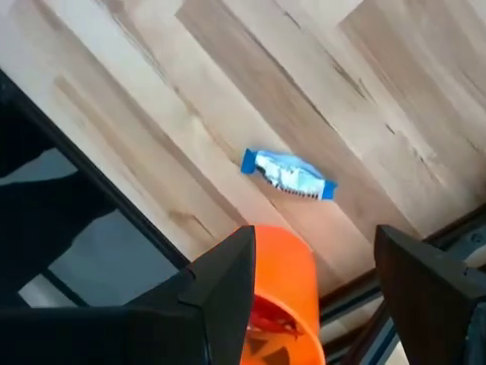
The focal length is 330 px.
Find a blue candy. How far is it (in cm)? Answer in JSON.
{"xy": [289, 174], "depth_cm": 30.1}
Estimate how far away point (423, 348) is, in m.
0.076
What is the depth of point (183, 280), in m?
0.067
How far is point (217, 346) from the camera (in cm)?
6.6
